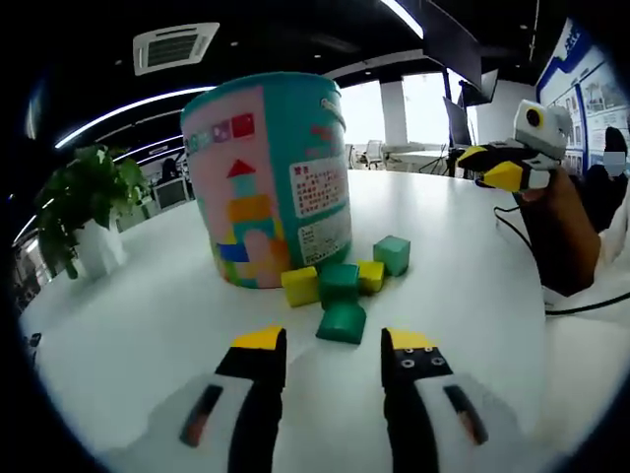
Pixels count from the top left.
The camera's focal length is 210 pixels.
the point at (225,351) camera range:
0.153m
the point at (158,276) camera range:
0.275m
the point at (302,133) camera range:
0.175m
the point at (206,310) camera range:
0.204m
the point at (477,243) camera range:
0.320m
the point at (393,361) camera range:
0.072m
